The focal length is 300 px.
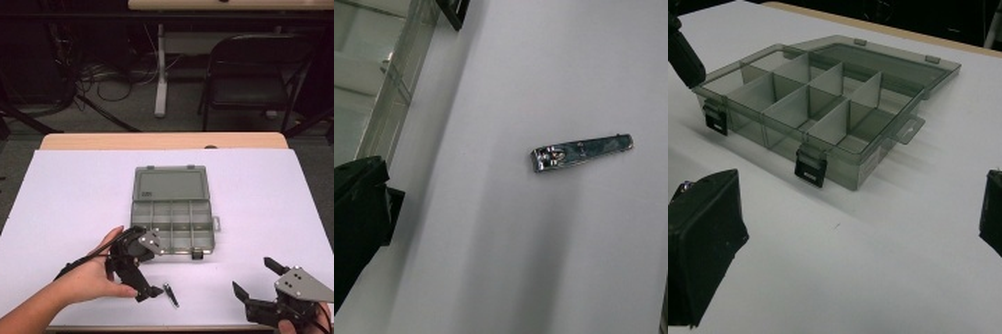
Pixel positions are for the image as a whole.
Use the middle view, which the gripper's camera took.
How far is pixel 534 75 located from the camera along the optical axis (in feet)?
0.56

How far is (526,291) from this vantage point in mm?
151

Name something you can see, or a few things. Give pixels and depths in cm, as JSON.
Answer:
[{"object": "nail clipper", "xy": [581, 151], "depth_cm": 15.4}]

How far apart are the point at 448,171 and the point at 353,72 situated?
0.206ft

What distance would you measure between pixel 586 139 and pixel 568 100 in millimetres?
28

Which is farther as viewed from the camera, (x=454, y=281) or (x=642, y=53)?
(x=642, y=53)

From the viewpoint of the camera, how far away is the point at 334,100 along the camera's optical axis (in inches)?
6.39

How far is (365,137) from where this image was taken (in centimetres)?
11.8

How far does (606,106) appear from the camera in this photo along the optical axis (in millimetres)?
169

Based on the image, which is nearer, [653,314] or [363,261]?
[363,261]

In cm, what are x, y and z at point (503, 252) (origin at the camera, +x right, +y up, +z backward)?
(0.1, -4.3, -15.3)

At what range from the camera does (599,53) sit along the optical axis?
0.17 metres

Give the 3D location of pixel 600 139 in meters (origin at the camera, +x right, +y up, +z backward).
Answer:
(0.053, 0.014, -0.157)

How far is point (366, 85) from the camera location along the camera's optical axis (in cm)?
15.0

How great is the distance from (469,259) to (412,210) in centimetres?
3.8

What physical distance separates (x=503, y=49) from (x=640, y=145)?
0.10 meters

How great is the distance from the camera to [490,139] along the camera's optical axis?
0.535 feet

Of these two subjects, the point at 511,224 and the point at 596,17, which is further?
the point at 596,17
